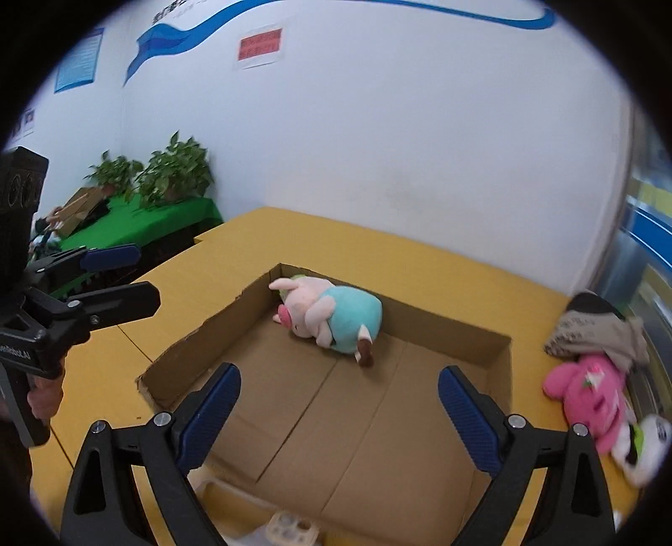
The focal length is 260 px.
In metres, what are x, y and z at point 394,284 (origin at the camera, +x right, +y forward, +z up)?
(0.144, 0.632, 0.015)

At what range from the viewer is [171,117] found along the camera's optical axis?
0.93 m

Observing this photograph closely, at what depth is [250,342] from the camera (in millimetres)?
415

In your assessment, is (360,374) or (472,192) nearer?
(360,374)

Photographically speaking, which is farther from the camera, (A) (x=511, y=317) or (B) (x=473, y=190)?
(B) (x=473, y=190)

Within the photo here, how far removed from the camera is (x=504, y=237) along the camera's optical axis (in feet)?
2.43

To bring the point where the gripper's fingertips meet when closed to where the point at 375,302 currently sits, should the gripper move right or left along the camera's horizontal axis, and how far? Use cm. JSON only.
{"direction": "right", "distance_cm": 5.7}

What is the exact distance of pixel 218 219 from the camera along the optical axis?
117.7 centimetres

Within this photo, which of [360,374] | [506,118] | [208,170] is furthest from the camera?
[208,170]

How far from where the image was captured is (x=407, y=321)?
0.43 metres

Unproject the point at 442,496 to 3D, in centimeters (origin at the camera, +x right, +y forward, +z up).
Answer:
(13.3, 22.5, -25.8)

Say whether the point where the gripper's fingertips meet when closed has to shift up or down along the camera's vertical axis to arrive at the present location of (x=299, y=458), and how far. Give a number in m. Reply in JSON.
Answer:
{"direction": "down", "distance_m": 0.170}

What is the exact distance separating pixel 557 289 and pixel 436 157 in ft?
2.25

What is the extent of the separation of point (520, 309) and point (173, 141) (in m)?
1.50

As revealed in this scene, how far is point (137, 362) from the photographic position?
13.68 inches

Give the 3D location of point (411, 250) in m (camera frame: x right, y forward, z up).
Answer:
(0.243, 0.807, 0.127)

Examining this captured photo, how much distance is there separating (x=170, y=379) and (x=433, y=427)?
37.4 cm

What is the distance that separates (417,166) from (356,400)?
2.386ft

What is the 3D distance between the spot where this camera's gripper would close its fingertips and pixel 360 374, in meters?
0.27

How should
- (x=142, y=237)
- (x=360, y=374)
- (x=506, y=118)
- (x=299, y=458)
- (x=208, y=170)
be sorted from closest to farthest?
(x=299, y=458)
(x=360, y=374)
(x=506, y=118)
(x=142, y=237)
(x=208, y=170)

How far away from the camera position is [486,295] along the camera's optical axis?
2.089 ft

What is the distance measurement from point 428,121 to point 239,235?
0.71m

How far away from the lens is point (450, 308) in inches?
22.48

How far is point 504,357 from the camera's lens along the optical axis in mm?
359

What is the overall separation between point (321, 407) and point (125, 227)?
3.641ft

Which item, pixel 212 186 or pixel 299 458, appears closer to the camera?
pixel 299 458

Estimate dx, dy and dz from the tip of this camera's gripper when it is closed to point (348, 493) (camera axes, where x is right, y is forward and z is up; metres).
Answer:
(0.013, 0.104, -0.201)
